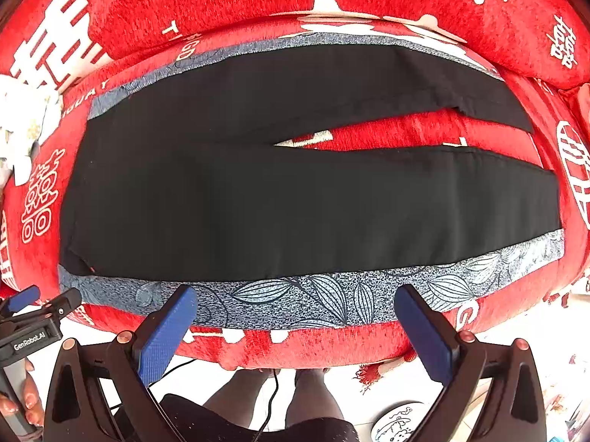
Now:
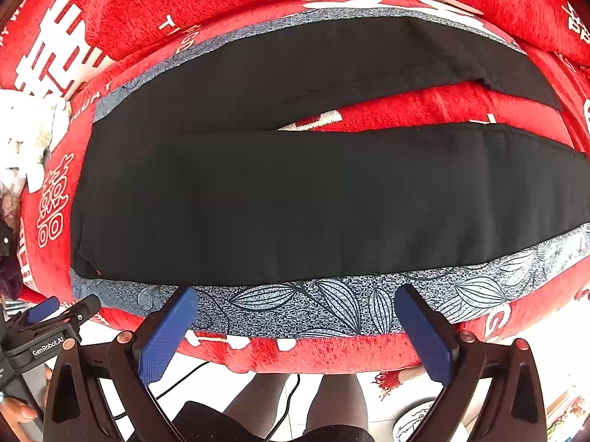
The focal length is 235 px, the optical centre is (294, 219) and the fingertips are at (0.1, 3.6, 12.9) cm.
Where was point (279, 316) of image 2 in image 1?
[275, 308]
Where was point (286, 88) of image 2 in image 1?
[287, 107]
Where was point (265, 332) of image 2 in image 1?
[261, 324]
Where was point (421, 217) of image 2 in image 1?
[399, 224]
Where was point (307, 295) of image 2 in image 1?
[301, 289]
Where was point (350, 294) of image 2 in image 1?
[338, 288]
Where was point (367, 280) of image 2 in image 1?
[353, 275]
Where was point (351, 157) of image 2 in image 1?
[342, 172]
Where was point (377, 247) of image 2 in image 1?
[362, 248]
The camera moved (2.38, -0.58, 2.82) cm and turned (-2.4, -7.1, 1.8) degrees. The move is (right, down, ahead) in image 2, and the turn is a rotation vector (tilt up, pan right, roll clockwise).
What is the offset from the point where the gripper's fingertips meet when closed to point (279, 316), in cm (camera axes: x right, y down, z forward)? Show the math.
Match in image 1: (275, 308)
Lens distortion: small
Without the rotation = (275, 308) rotated by (2.4, 7.1, -1.8) degrees = (307, 297)
Shift in x = 307 - 279 = 28 px
Pixels from centre = 307 - 294 = 13 px
Depth = (focal length * move right - pixels from centre * move ahead) / shift = (235 * 2.38 - 13 * 2.82) / 28 = (559.3 - 36.66) / 28 = 522.64 / 28 = 18.7 cm
Right of the camera ~ -1.3 cm
Down from the camera ~ 8.2 cm
From the fingertips = (right, down, depth) - fingertips = (-1.3, 8.2, 18.7) - (0.1, 3.6, 12.9) = (-1.4, 4.6, 5.8) cm
Would closing now pinch that exact spot? no
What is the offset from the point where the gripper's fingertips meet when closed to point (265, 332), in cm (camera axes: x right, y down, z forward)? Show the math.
Match in image 1: (261, 324)
Lens distortion: small
Without the rotation = (261, 324) rotated by (2.4, 7.1, -1.8) degrees = (294, 312)
Shift in x = 294 - 265 = 29 px
Pixels from centre = 294 - 294 = 0 px
Depth = (focal length * move right - pixels from centre * move ahead) / shift = (235 * 2.38 - 0 * 2.82) / 29 = (559.3 - 0) / 29 = 559.3 / 29 = 19.3 cm
Right of the camera ~ -2.6 cm
Down from the camera ~ 10.2 cm
From the fingertips = (right, down, depth) - fingertips = (-2.6, 10.2, 19.3) - (0.1, 3.6, 12.9) = (-2.7, 6.6, 6.4) cm
Would closing now pinch that exact spot? no
